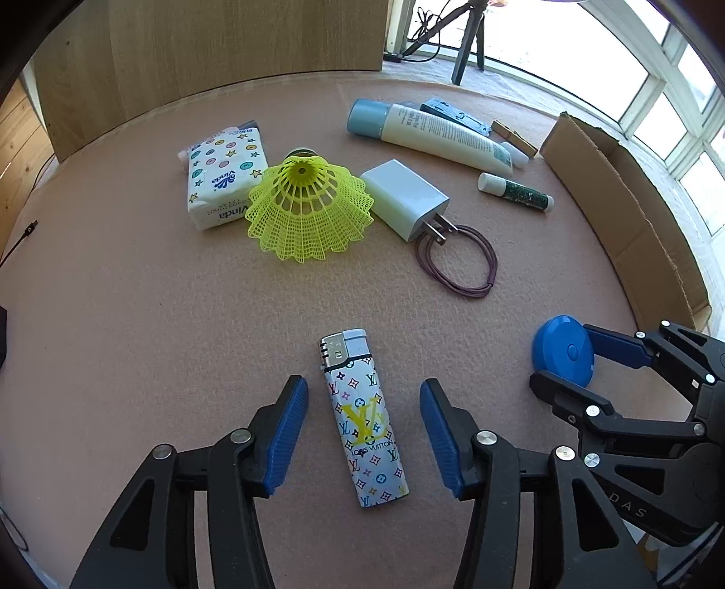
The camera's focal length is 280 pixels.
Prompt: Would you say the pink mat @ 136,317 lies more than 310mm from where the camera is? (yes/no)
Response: no

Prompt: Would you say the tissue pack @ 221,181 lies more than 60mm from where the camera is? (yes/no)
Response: yes

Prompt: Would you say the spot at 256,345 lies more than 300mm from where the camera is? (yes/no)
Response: no

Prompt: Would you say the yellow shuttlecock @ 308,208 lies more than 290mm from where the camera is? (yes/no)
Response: no

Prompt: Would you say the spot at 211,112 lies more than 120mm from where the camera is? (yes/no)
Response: yes

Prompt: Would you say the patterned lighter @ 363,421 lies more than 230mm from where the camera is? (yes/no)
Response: no

